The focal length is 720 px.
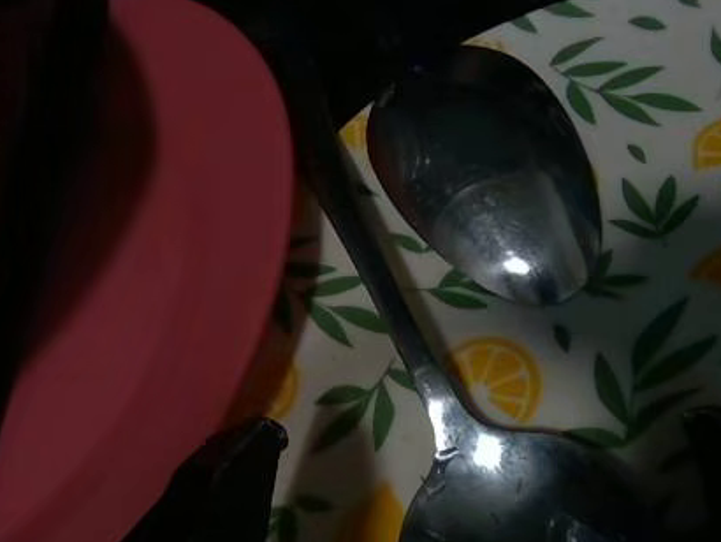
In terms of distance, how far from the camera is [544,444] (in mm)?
103

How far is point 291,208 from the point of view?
0.464 feet

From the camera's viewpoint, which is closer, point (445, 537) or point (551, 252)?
point (445, 537)

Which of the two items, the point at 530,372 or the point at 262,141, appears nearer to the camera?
the point at 530,372

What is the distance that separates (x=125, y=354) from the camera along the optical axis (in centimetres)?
15.1

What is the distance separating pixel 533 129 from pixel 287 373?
0.068 m

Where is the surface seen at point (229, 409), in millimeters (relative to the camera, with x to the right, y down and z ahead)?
(-23, 24, 126)

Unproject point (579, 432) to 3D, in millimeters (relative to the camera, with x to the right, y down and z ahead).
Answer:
(36, 27, 114)

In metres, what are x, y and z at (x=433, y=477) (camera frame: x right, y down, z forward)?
(0.011, 0.032, 0.108)

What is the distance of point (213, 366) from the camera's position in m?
0.134

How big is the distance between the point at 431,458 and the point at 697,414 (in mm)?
44

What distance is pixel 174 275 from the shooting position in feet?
0.505

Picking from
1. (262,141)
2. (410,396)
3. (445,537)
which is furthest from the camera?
(262,141)

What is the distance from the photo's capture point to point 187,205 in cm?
16.0

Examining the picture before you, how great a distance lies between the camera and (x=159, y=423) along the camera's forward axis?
0.135m

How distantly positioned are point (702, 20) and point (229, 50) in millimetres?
106

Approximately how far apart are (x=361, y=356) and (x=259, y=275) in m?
0.025

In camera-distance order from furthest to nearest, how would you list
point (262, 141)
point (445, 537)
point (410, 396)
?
point (262, 141) → point (410, 396) → point (445, 537)

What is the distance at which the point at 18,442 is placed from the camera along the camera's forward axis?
0.150m

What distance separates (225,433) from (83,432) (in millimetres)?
56

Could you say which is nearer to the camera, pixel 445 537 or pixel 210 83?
pixel 445 537

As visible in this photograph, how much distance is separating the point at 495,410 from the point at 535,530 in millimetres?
26

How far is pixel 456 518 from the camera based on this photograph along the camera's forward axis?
104 mm
